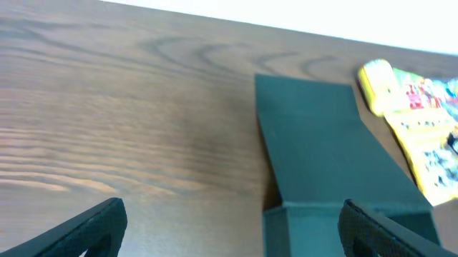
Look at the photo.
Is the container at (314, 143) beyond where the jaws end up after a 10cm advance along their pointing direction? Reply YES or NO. YES
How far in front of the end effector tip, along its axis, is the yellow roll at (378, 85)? 34.0cm
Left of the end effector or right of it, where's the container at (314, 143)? right
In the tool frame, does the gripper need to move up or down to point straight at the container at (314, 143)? down
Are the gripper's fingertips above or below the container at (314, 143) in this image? below
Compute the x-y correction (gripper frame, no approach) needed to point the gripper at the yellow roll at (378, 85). right: 26.8cm and down: 4.1cm
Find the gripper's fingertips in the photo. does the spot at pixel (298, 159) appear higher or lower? higher
